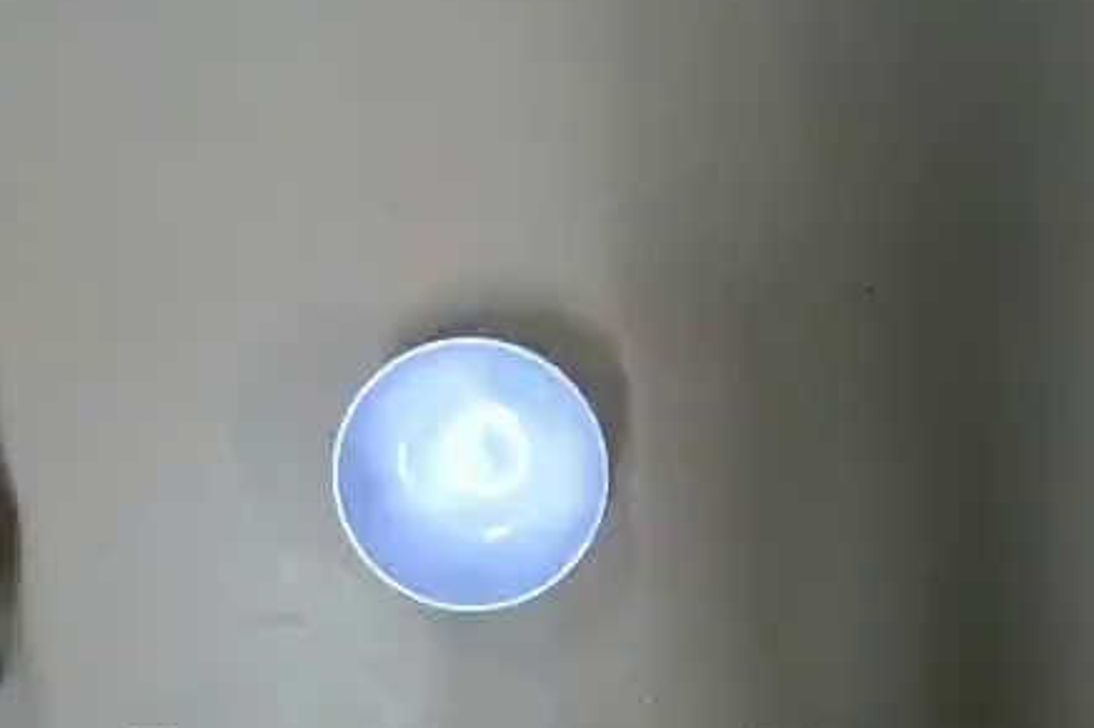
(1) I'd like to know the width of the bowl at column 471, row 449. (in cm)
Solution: 13.8 centimetres
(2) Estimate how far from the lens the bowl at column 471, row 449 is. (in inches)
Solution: 20.5 inches
